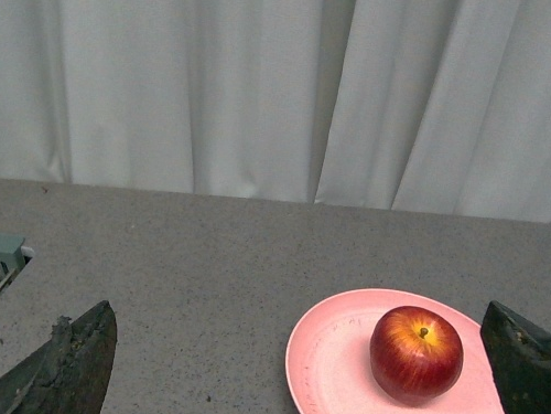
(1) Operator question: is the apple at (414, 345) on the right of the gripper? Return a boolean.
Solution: True
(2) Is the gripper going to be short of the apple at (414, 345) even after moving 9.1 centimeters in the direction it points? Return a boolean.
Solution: True
